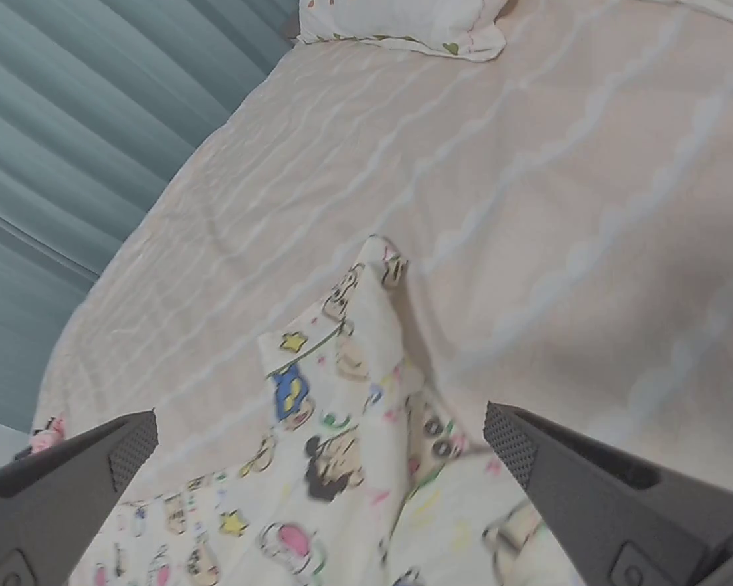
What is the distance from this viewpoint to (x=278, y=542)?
207 millimetres

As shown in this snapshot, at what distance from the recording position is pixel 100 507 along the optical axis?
2.25 inches

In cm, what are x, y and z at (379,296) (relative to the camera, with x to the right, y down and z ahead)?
(0.8, 0.2, 21.9)

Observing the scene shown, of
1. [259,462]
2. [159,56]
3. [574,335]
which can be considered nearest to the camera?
[574,335]

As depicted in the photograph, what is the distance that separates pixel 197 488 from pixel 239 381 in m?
0.109

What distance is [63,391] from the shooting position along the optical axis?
2.427 ft

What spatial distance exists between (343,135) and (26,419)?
9.074 ft

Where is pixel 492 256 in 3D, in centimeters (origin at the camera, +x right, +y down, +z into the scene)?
(8.2, -2.3, 22.1)

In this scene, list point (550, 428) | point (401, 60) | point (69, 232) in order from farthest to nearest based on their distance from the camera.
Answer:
point (69, 232) → point (401, 60) → point (550, 428)

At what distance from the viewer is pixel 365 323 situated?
0.205m

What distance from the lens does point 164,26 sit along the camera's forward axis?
83.9 cm

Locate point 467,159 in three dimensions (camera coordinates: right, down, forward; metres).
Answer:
(0.086, -0.108, 0.269)

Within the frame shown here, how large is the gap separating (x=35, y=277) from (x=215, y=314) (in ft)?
4.928

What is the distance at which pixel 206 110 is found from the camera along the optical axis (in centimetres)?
110.1

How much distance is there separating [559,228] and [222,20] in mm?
1329

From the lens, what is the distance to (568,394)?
164 mm

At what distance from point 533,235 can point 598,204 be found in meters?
0.045

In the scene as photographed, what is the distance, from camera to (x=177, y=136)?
1.110 meters

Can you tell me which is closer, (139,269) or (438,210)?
(438,210)

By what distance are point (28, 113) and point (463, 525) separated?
1589 mm

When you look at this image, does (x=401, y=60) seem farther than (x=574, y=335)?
Yes

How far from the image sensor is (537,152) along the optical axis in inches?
9.15

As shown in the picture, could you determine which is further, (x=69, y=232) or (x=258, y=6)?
(x=69, y=232)
